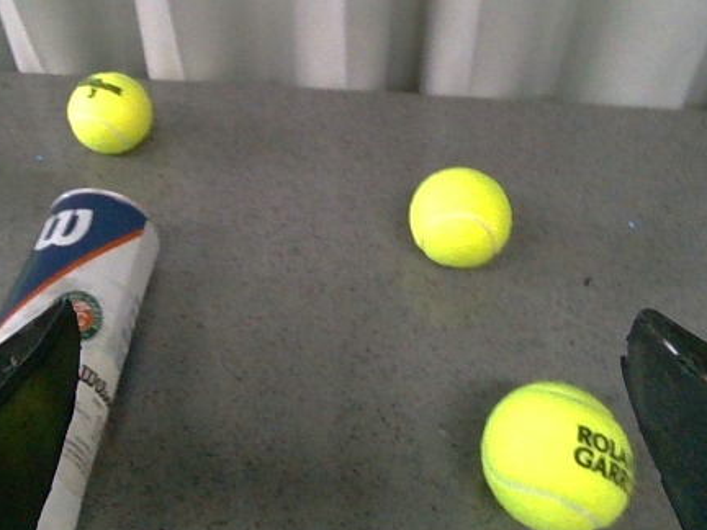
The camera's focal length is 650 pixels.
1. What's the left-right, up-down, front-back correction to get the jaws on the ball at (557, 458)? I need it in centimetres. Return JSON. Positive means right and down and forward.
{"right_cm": 10.9, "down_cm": 17.9, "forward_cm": 10.8}
